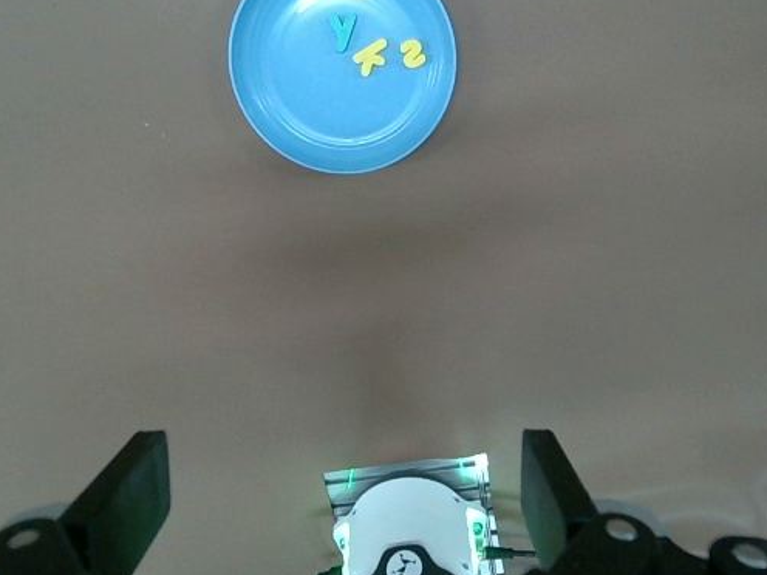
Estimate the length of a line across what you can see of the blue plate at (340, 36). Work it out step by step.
Real span ≈ 19.6 cm
Edges: (229, 57), (455, 57)
Apparent span = 455 - 229 = 226 px
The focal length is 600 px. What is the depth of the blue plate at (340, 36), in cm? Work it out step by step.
Distance = focal length * real span / apparent span = 600 * 19.6 / 226 = 52.0 cm
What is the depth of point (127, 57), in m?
0.539
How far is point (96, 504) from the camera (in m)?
0.115
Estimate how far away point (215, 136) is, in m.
0.565
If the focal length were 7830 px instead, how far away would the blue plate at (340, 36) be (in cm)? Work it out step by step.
Distance = focal length * real span / apparent span = 7830 * 19.6 / 226 = 679.1 cm
